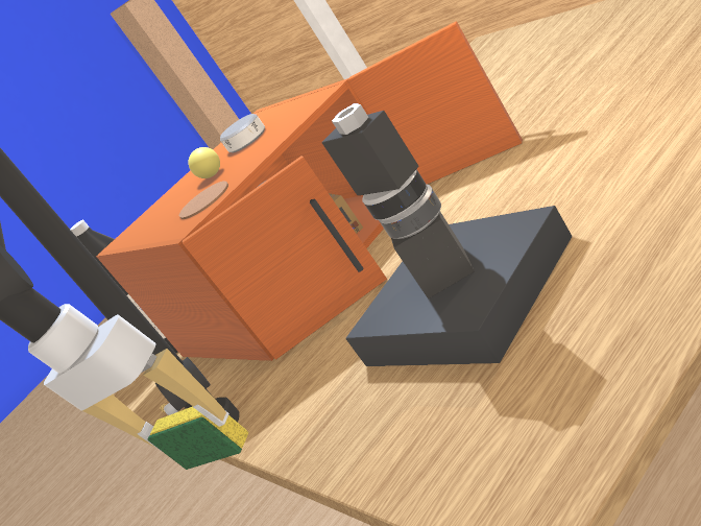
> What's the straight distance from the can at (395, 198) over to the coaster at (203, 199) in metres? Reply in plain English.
approx 0.46 metres
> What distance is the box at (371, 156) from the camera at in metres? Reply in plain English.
Around 1.09 metres.
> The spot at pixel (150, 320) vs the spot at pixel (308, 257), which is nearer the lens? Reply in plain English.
It's the spot at pixel (308, 257).
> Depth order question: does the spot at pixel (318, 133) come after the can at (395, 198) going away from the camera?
Yes
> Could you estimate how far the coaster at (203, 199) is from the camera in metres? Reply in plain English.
Somewhere near 1.45 metres.
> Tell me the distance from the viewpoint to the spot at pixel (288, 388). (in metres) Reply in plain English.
The spot at pixel (288, 388) sits about 1.33 metres away.
